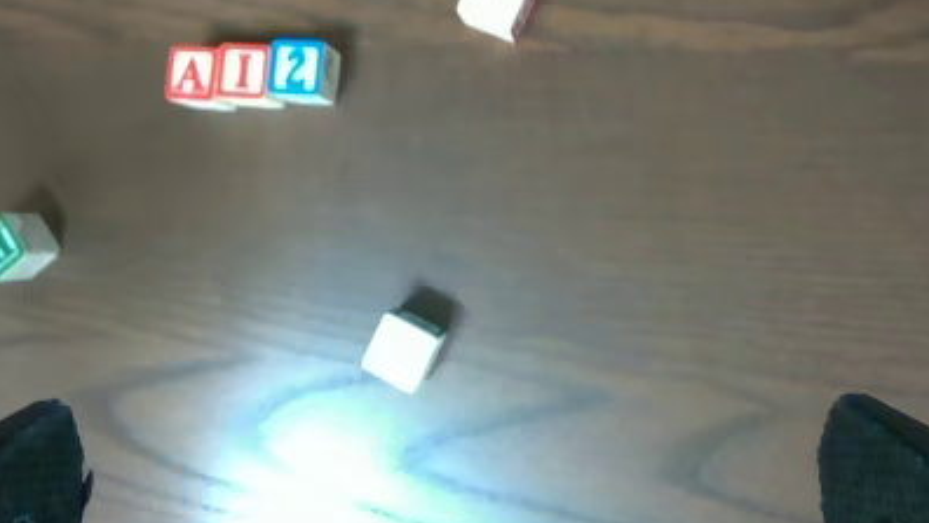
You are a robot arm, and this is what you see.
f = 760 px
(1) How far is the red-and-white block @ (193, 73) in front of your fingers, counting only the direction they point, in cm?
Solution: about 33.1 centimeters
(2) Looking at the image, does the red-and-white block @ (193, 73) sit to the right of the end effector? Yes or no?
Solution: no
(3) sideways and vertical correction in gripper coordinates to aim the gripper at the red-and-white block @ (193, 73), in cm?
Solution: left 13.7 centimeters, then down 4.9 centimeters
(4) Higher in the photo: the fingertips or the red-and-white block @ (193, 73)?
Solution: the red-and-white block @ (193, 73)
